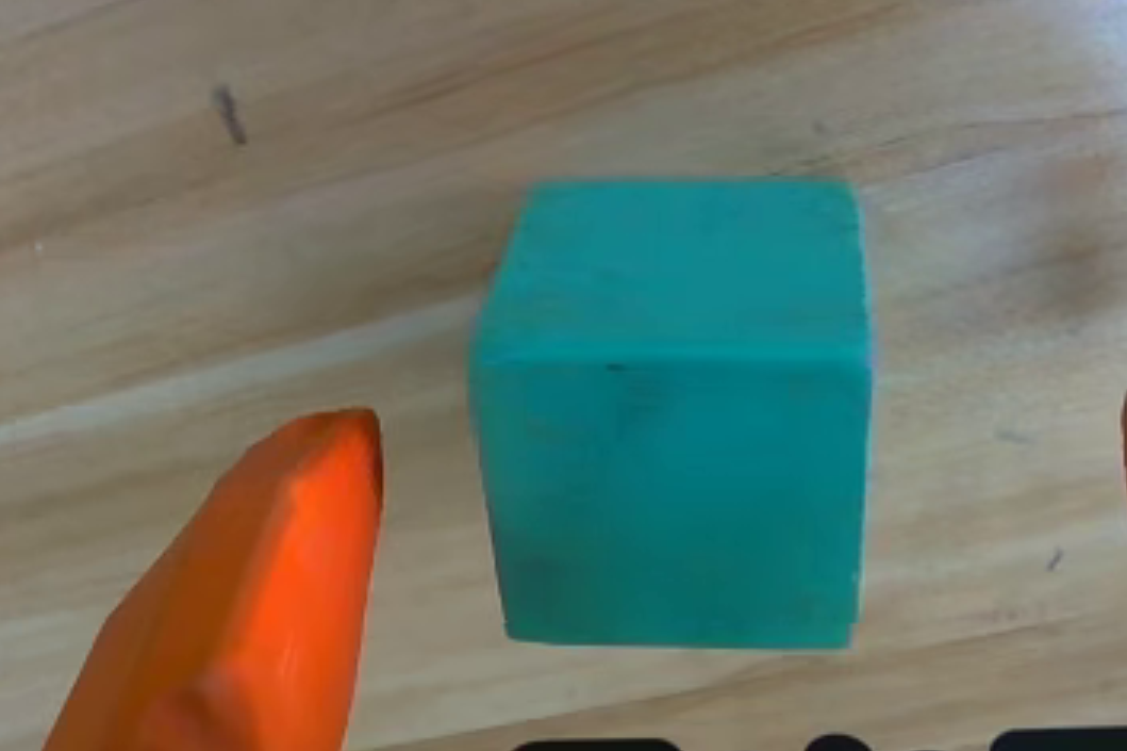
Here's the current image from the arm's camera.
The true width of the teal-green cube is 4cm.
